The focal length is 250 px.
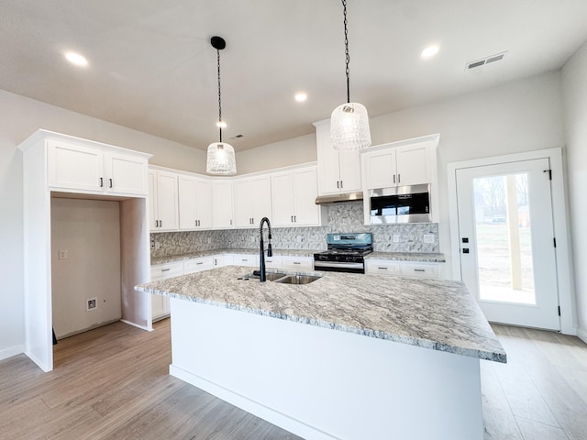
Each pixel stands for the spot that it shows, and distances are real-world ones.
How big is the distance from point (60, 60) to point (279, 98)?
220cm

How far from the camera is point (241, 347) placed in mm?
1905

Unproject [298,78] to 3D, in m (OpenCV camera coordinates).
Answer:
(0.06, -1.59, 2.78)

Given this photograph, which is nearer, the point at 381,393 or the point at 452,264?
the point at 381,393

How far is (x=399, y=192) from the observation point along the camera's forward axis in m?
3.33

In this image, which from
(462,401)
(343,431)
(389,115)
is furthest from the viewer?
(389,115)

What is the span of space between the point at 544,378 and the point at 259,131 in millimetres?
4548

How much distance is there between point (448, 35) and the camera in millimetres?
2199

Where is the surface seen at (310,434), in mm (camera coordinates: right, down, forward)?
(109, 1382, 1597)

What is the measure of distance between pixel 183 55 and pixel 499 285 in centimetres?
443

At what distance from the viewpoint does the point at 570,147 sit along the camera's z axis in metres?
2.73

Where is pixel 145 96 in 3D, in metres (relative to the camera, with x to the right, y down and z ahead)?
(-1.80, -1.50, 3.02)

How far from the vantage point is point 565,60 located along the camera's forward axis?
8.73 feet

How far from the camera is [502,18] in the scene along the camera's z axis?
204 centimetres

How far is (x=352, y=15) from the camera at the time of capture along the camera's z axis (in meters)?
1.96

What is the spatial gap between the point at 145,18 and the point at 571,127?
428 cm

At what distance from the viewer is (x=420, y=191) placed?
324 cm

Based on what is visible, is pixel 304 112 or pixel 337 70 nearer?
pixel 337 70

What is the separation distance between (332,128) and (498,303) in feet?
10.6

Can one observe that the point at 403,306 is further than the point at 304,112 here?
No

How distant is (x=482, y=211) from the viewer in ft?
10.6

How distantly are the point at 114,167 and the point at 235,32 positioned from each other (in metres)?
2.19

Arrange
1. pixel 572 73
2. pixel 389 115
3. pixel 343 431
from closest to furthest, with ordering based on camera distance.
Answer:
pixel 343 431 < pixel 572 73 < pixel 389 115
